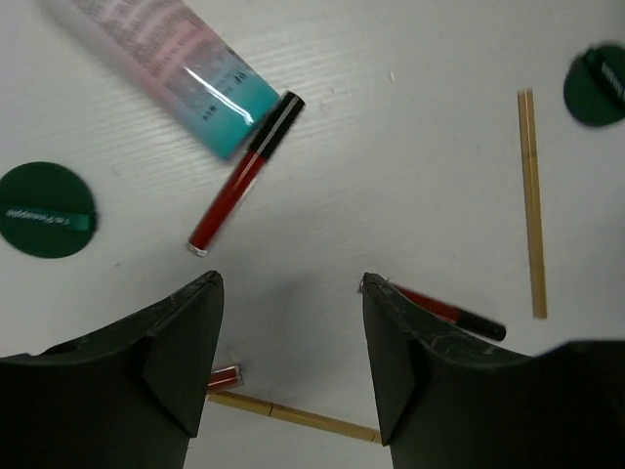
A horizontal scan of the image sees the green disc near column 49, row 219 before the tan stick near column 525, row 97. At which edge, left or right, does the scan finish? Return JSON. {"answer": "right"}
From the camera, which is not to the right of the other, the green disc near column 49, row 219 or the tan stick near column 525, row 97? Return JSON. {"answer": "the green disc"}
